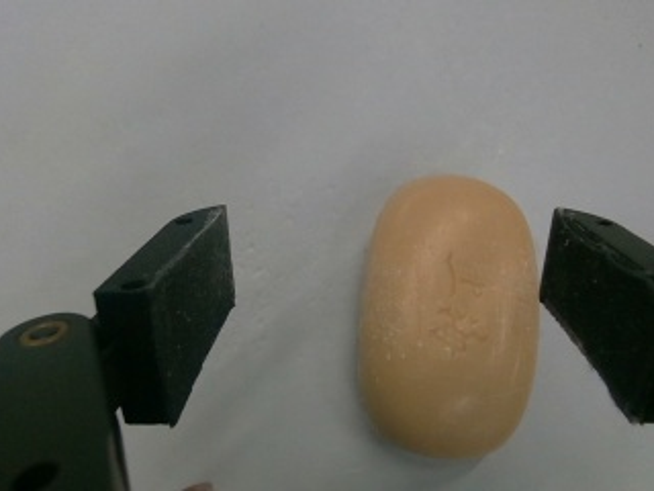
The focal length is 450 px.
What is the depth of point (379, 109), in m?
0.180
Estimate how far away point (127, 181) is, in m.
0.166
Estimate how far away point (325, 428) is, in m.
0.152
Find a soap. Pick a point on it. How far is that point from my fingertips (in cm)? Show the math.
Where the fingertips would meet: pixel (379, 226), depth ≈ 10.8 cm
Soap: pixel (450, 307), depth ≈ 13.7 cm
Ahead = object depth − fingertip depth = 13.7 − 10.8 = 2.9 cm
Right of the fingertips ≈ 2.3 cm
Down from the fingertips ≈ 2.4 cm
Total distance = √(ahead² + right² + down²) = √(2.9² + 2.3² + 2.4²) = 4.4 cm
